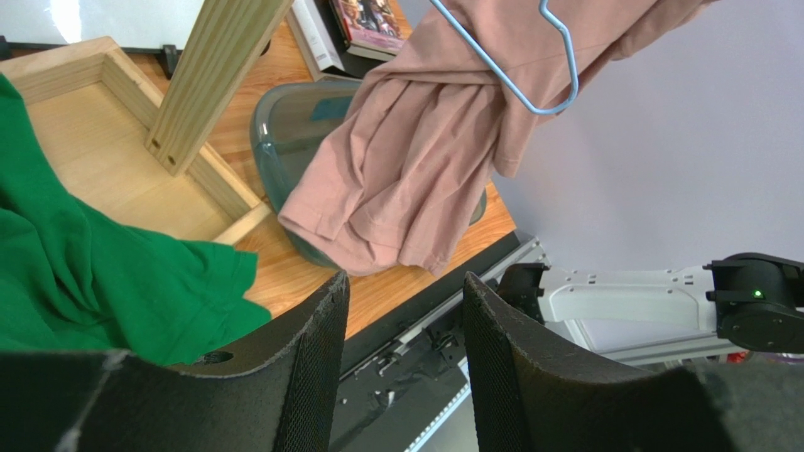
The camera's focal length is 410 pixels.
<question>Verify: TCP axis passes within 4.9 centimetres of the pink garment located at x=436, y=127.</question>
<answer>no</answer>
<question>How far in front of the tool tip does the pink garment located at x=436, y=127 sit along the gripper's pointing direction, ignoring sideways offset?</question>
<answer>24.3 centimetres forward.</answer>
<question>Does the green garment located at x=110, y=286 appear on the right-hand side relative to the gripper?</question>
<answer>no</answer>
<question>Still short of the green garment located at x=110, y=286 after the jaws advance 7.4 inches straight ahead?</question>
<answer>no</answer>
